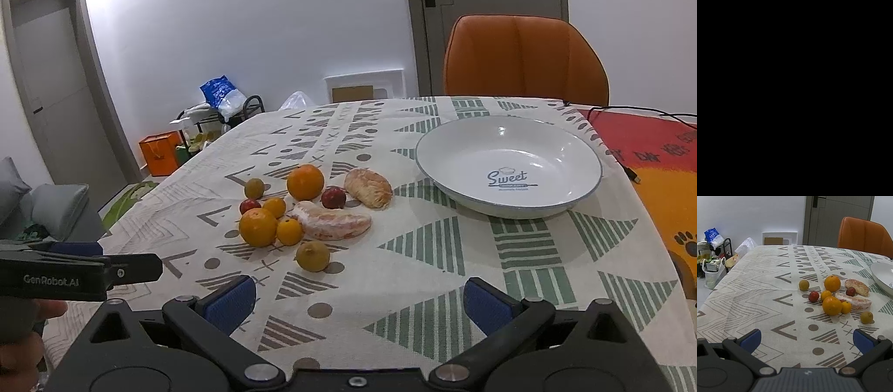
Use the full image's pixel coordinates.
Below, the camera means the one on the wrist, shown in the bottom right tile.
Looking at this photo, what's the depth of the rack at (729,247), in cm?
171.3
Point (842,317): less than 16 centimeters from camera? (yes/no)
no
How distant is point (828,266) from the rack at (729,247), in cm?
174.4
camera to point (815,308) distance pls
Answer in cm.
28.4
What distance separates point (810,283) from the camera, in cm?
35.8
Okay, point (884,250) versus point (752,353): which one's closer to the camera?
point (752,353)
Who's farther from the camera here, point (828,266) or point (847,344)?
point (828,266)
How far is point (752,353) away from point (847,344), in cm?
15.4
